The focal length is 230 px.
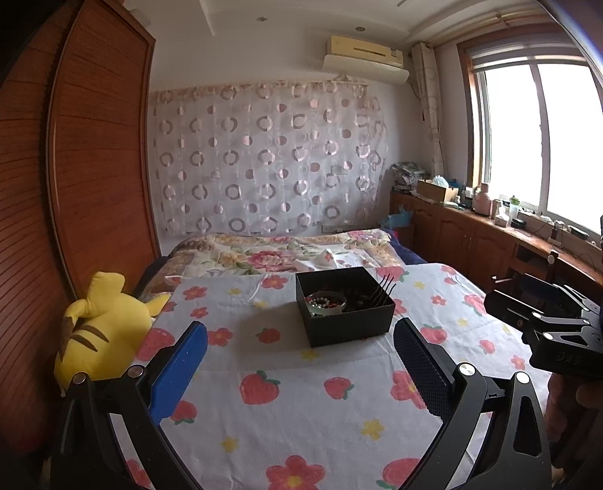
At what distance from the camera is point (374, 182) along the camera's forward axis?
2.207 meters

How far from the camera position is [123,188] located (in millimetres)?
833

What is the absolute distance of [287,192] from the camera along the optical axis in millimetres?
2143

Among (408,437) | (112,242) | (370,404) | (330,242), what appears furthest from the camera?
(330,242)

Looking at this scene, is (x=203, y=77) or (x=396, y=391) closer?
(x=396, y=391)

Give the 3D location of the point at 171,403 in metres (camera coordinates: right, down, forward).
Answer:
(-0.050, 0.057, 0.066)

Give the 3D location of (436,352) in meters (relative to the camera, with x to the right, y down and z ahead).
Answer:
(0.055, 0.039, 0.077)

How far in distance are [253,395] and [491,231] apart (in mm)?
1567

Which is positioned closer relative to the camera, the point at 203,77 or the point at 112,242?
the point at 112,242

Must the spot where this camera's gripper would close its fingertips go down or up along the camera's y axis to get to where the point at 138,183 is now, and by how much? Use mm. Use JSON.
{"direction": "up", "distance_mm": 425}

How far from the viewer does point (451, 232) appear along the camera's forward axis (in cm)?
149.2

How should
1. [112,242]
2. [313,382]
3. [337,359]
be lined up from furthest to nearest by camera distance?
[112,242] → [337,359] → [313,382]

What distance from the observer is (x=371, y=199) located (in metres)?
2.265

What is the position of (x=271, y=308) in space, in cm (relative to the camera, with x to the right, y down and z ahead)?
(-5.2, 9.2, 40.5)

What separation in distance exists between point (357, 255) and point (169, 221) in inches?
72.10

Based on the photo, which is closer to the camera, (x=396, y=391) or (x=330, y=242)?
(x=396, y=391)

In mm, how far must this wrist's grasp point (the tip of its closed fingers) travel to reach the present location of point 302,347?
209

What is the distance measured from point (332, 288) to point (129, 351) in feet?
1.807

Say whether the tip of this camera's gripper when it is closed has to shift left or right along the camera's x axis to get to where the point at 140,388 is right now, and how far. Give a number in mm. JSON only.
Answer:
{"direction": "left", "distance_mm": 55}

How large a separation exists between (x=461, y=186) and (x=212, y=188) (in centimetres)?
231.4

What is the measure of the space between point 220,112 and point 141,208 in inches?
50.59

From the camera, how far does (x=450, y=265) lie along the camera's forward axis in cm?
151.3

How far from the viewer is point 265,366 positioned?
0.922 ft

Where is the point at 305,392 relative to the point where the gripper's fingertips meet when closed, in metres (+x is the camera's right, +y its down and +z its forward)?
(0.006, 0.128, 0.113)

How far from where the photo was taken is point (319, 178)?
2142 mm

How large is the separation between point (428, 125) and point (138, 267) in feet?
8.586

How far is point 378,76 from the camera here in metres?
1.726
